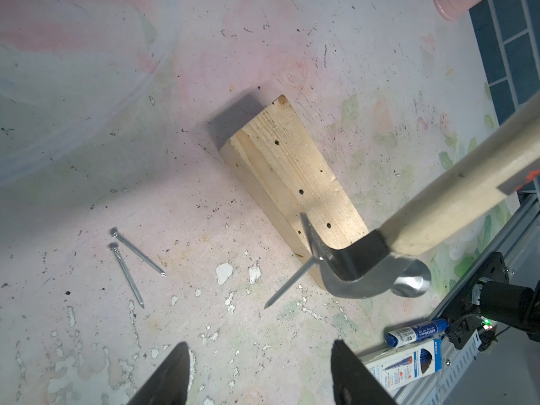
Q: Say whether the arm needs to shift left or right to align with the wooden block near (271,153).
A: Right.
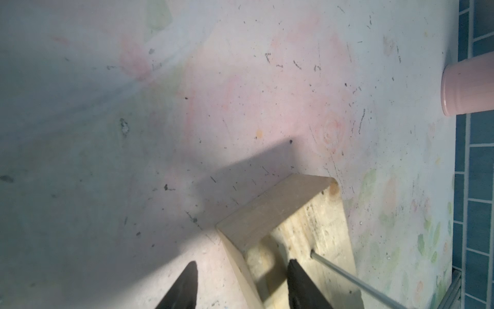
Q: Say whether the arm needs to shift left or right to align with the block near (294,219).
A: Right.
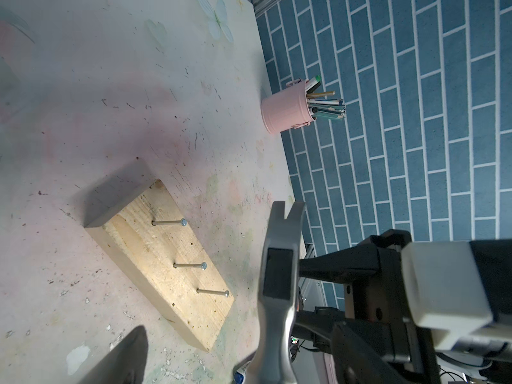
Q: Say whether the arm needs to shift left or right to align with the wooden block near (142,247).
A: Left.
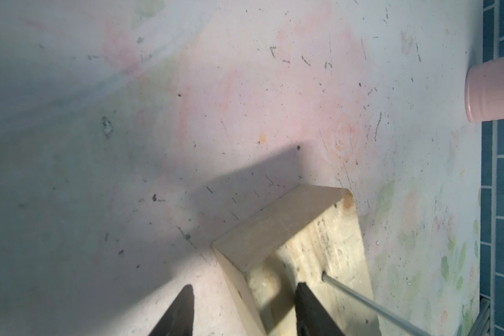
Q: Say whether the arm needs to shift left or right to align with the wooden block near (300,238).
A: Right.
